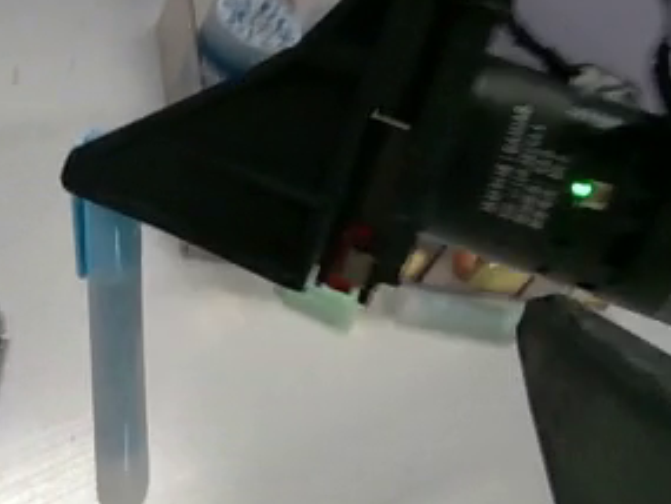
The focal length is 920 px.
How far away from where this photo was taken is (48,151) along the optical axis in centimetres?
52.8

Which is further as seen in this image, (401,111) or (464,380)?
(464,380)

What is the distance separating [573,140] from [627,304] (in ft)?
0.167

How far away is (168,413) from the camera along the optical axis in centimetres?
45.4

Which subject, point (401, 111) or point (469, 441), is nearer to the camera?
point (401, 111)

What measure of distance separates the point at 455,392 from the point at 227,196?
0.323 m

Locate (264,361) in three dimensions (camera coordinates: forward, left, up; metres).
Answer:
(0.502, 0.039, -0.059)

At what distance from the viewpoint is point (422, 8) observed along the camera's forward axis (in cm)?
23.4

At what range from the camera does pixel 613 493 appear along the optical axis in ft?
0.362

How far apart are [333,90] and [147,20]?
439 mm

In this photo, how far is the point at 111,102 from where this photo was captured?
1.901 feet

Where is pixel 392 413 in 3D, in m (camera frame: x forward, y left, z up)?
(0.519, -0.031, -0.089)

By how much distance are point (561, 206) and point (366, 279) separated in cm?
5.6

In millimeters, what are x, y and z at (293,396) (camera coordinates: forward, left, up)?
(495, 23, -77)

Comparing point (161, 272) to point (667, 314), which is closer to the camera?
point (667, 314)

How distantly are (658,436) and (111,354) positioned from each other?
8.55 inches

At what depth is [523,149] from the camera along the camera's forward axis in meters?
0.247

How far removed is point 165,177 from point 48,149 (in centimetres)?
29.1

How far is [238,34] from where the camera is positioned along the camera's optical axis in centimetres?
55.8

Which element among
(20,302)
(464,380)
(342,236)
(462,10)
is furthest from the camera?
(464,380)

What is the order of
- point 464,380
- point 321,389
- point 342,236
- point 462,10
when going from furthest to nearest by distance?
point 464,380 → point 321,389 → point 342,236 → point 462,10

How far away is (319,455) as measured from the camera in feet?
1.572

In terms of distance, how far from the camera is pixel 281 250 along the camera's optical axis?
0.258m
